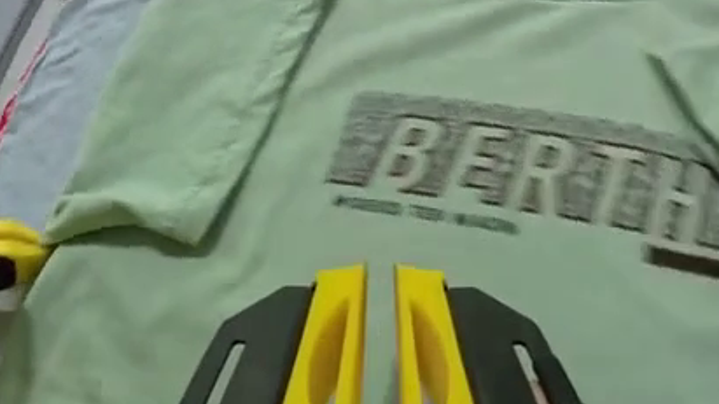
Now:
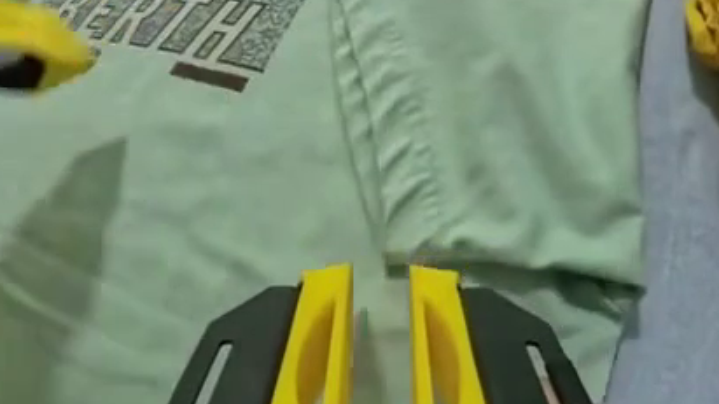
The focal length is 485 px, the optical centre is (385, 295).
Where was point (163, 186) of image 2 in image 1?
out of view
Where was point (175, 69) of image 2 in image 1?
[652, 256]
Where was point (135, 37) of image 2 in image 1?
[566, 207]
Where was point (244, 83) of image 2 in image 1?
out of view
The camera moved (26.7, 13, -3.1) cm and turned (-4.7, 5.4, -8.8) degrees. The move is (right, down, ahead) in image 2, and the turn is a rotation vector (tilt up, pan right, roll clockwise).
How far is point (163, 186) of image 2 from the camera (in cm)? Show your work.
Same point in image 1: out of view, so can't triangulate
Depth by eye ≈ 26.8 cm
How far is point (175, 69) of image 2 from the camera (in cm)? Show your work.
Same point in image 1: (652, 256)
Lens distortion: too large to triangulate
Depth by eye ≈ 28.6 cm
